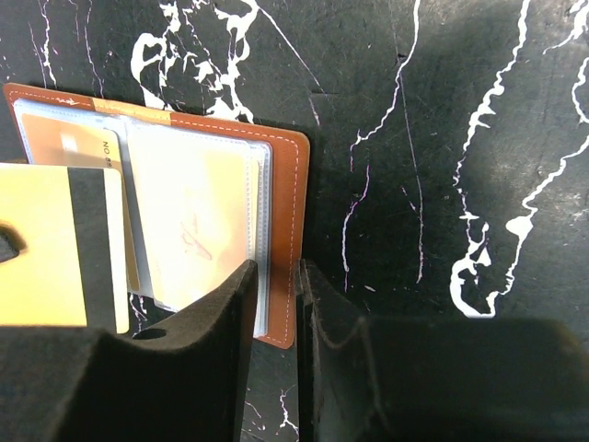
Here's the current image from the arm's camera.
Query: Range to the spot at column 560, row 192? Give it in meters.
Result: roughly 0.105 m
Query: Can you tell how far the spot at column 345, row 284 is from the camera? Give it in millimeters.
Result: roughly 148 mm
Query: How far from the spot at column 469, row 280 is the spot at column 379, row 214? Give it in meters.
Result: roughly 0.039 m
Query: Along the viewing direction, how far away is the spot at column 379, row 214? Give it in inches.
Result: roughly 5.1 in
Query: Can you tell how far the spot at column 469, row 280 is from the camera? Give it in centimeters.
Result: roughly 12.7 cm
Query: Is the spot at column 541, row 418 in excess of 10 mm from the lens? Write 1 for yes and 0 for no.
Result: 1
